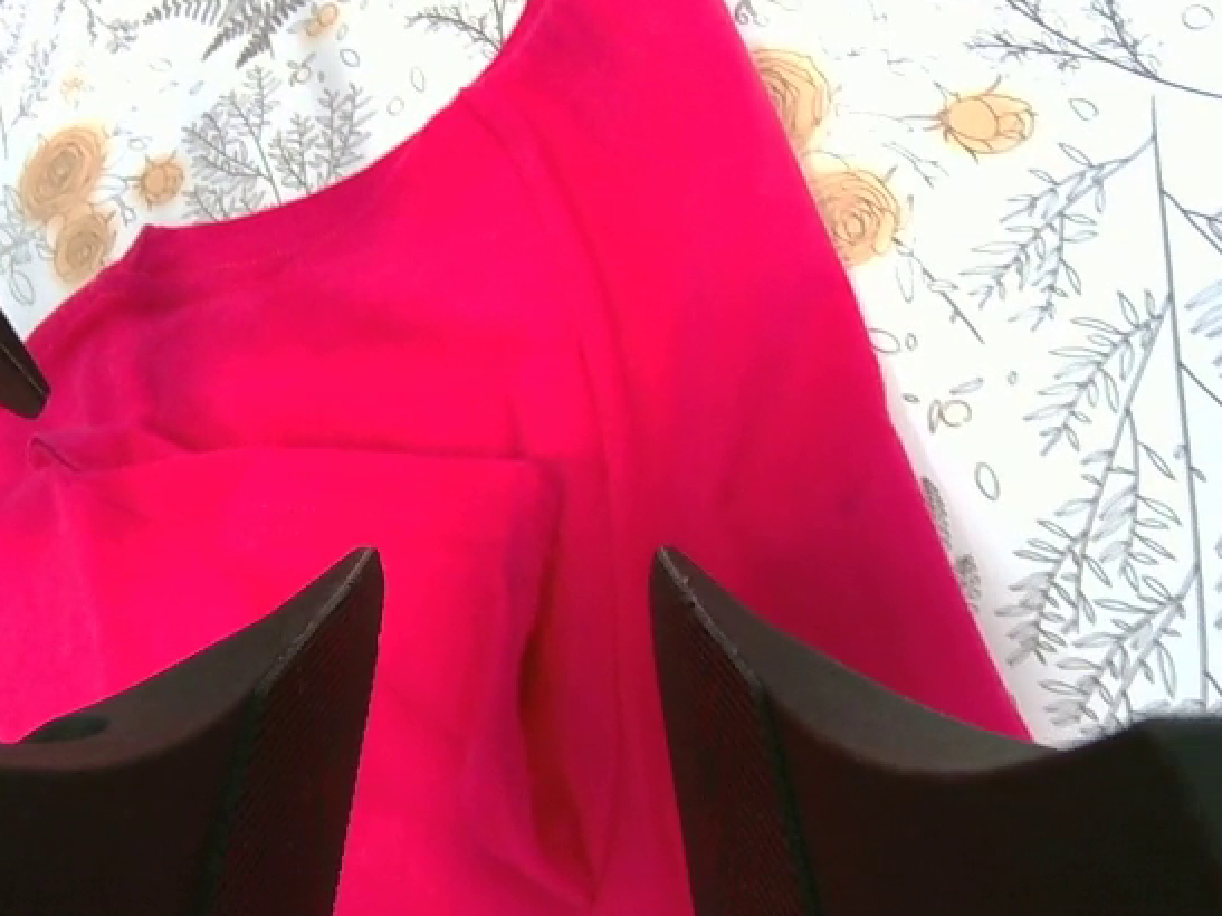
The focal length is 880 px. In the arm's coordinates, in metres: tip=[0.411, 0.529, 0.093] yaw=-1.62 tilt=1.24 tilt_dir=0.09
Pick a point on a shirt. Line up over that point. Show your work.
Shirt: at (476, 356)
Going straight down, the gripper lands at: (613, 622)
Error right in the image ≈ -0.035 m
Error up in the image ≈ 0.072 m
Image right, in the arm's axes = (cos(yaw), sin(yaw)) = (cos(-1.62), sin(-1.62)) = (-0.049, -0.999)
Image up, in the arm's axes = (-sin(yaw), cos(yaw)) = (0.999, -0.049)
Move = error right × image right + error up × image up = -0.035 × (-0.049, -0.999) + 0.072 × (0.999, -0.049) = (0.074, 0.031) m
Goal = tip + move = (0.411, 0.529) + (0.074, 0.031) = (0.485, 0.560) m
Length of the move = √(0.074² + 0.031²) = 0.080 m
Lined up to begin with (within 0.02 m)? 0.080 ≥ 0.02, so no
